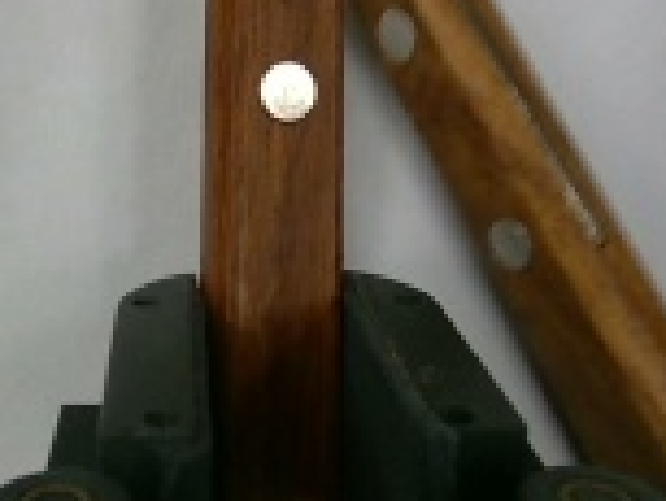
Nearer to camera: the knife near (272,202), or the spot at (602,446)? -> the knife near (272,202)
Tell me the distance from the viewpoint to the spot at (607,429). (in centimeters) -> roughly 11.7 centimeters
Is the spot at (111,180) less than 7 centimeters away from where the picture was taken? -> nope
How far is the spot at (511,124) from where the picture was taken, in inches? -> roughly 4.4 inches
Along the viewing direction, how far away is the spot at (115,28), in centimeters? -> roughly 11.9 centimeters
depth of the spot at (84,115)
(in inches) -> roughly 4.6 inches
